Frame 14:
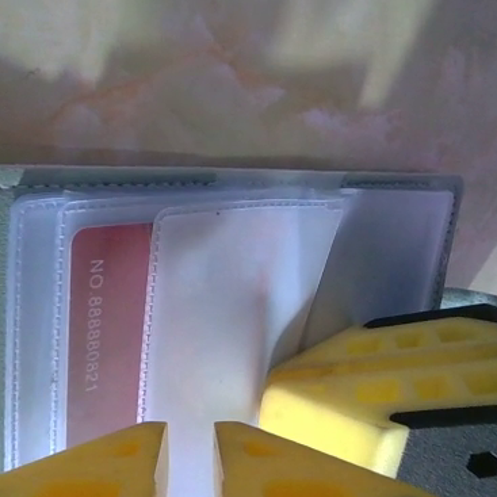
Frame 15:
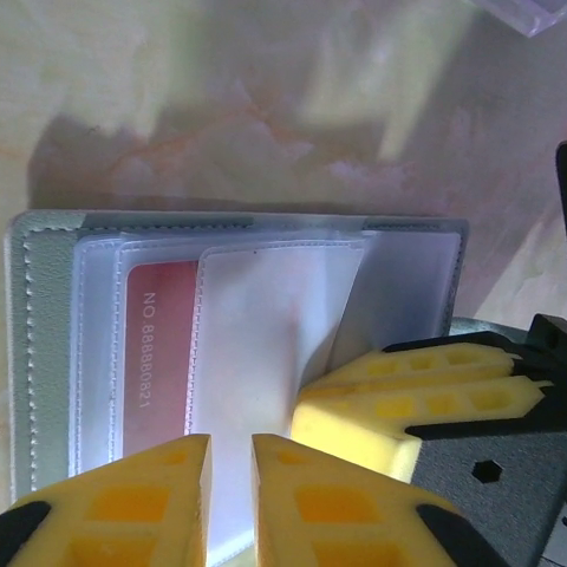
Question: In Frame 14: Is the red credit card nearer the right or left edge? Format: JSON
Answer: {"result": "left"}

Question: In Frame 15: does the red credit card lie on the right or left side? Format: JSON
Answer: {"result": "left"}

